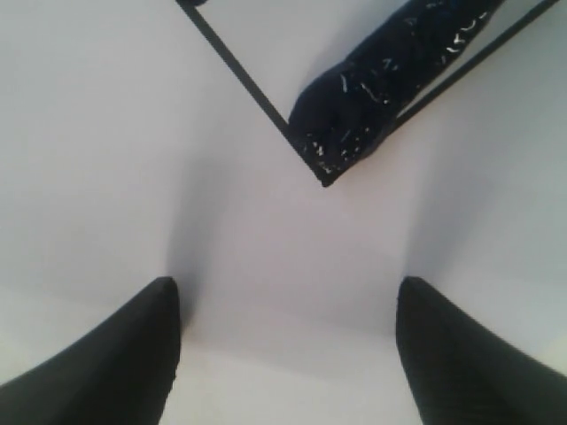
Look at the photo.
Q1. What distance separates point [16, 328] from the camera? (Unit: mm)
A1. 136 mm.

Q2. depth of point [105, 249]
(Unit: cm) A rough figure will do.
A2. 13 cm.

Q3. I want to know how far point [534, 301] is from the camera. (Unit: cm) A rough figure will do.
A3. 13 cm.

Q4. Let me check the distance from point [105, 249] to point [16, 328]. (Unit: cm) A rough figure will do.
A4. 4 cm.

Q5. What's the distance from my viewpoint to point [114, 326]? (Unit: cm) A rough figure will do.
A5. 9 cm.

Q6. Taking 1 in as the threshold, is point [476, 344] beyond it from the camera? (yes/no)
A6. Yes.

